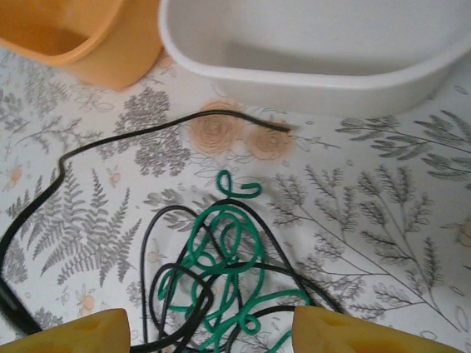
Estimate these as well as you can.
If air were blown at the white tub at (364, 58) from the outside inward toward the photo's middle, which way would the white tub at (364, 58) be pushed, right or left?
A. left
B. right
Answer: A
If the camera rolled a full turn around its lens axis, which side of the image would the white tub at (364, 58) be on, left or right?
A. right
B. left
Answer: A
